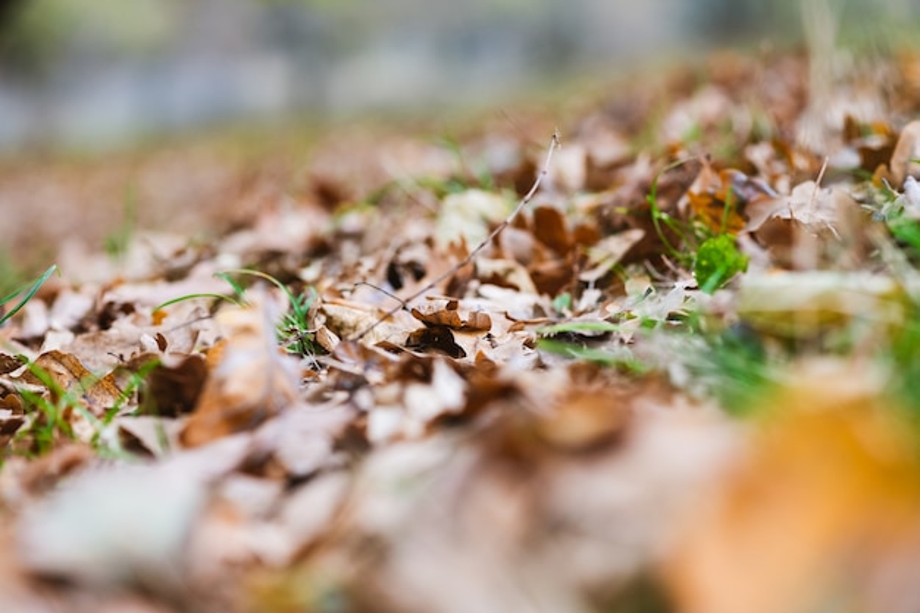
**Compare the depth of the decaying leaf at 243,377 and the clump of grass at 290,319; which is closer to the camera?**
Between the decaying leaf at 243,377 and the clump of grass at 290,319, the one that comes first in depth is the decaying leaf.

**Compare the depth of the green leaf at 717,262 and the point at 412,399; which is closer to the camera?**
Between the green leaf at 717,262 and the point at 412,399, the one that comes first in depth is the point at 412,399.

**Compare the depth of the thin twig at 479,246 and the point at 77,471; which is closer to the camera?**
Between the thin twig at 479,246 and the point at 77,471, the one that comes first in depth is the point at 77,471.

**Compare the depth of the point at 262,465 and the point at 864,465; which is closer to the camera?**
Between the point at 262,465 and the point at 864,465, the one that comes first in depth is the point at 864,465.

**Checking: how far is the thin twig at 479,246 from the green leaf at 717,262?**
Measured in 3D, the distance from the thin twig at 479,246 to the green leaf at 717,262 is 5.3 in.

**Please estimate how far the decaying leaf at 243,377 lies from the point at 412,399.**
From the decaying leaf at 243,377 to the point at 412,399 it is 3.3 in.

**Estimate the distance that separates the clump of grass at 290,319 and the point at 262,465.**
The 3D distance between the clump of grass at 290,319 and the point at 262,465 comes to 7.2 in.

